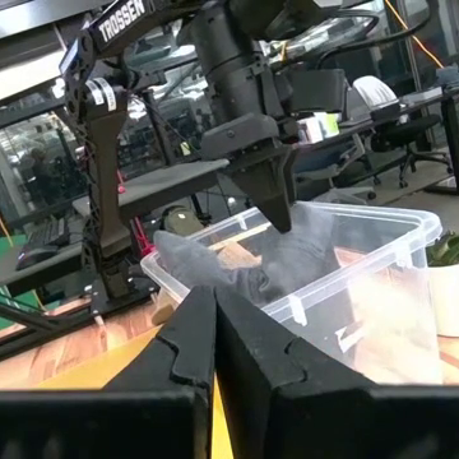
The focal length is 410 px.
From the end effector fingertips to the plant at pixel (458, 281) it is 14.3 in.
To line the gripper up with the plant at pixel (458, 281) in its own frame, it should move 9.7 in right and 4.6 in down.
